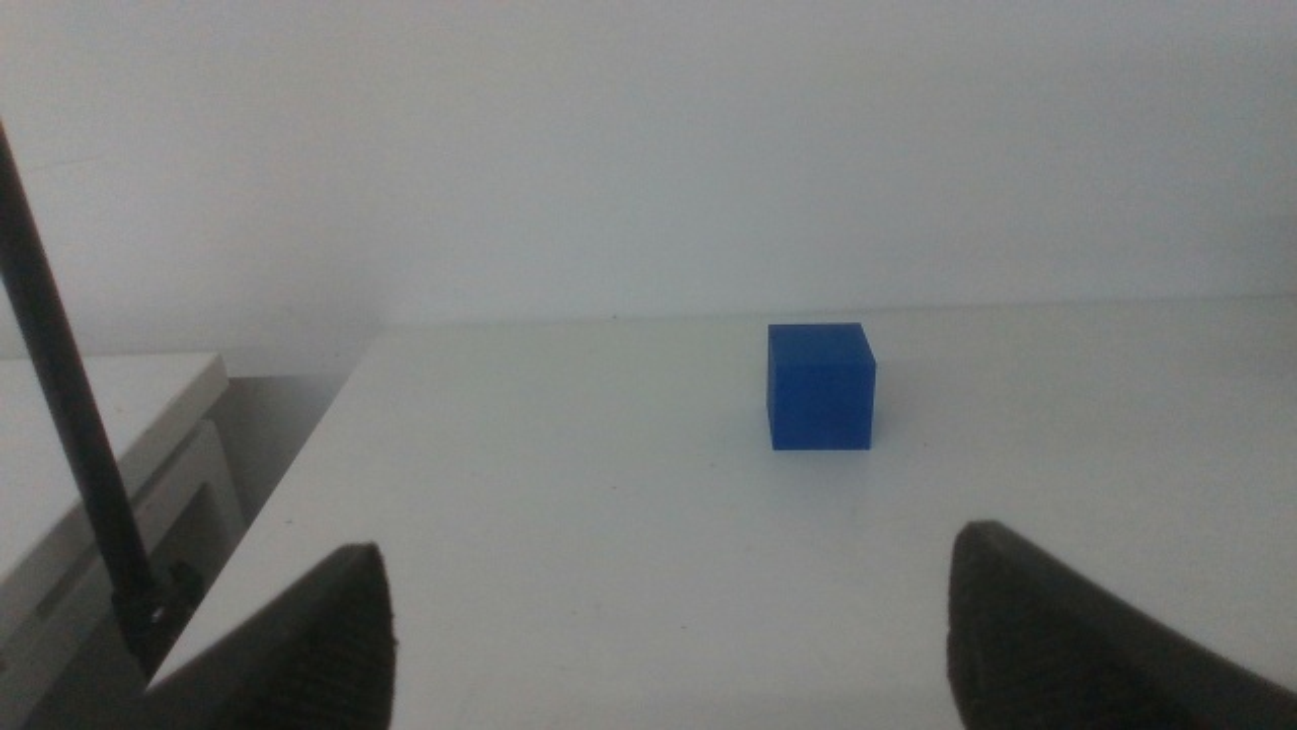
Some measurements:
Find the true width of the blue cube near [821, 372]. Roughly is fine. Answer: 5cm.
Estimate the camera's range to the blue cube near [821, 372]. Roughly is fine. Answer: 46cm.
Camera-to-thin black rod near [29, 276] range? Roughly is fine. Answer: 41cm.
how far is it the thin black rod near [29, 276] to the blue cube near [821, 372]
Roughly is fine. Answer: 37cm.
